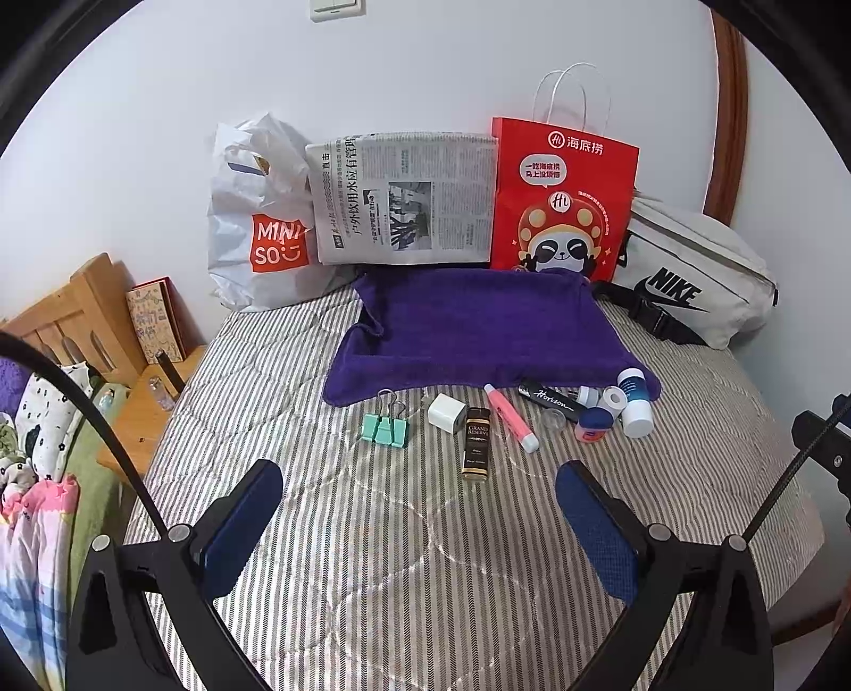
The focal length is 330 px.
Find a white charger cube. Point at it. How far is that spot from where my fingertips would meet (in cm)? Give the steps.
Where the fingertips would meet: pixel (419, 454), depth ≈ 13.1 cm
White charger cube: pixel (447, 412), depth ≈ 30.0 cm
Forward = object depth - fingertip depth = 30.0 - 13.1 = 16.9 cm
Right of the fingertips ≈ 2.6 cm
Down from the fingertips ≈ 0.5 cm
Straight-line distance = √(forward² + right² + down²) = √(16.9² + 2.6² + 0.5²) = 17.1 cm
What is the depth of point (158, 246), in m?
0.525
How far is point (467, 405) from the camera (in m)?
0.336
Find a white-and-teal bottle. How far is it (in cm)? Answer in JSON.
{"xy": [636, 402], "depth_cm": 29.0}
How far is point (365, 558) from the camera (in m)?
0.224
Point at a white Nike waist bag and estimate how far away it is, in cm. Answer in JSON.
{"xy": [692, 271], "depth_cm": 37.1}
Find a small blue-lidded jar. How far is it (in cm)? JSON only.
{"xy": [593, 426], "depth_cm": 27.9}
